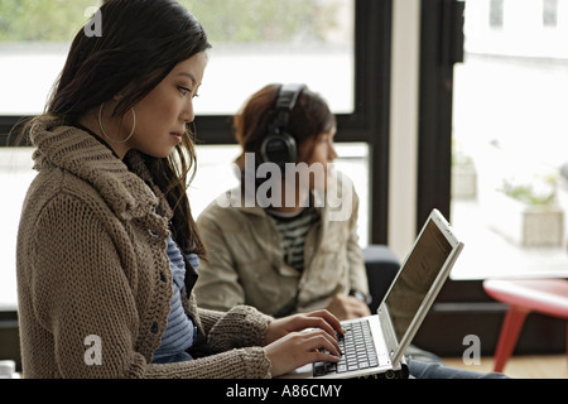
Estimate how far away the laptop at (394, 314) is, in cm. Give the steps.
Edge pixels: (436, 209), (286, 378)
True size ≈ 39.0 cm
Apparent size = sqrt((436 - 286)^2 + (378 - 209)^2) = 226 px
Focal length ≈ 1640 px
Distance = focal length * true size / apparent size = 1640 * 39.0 / 226 = 283.0 cm
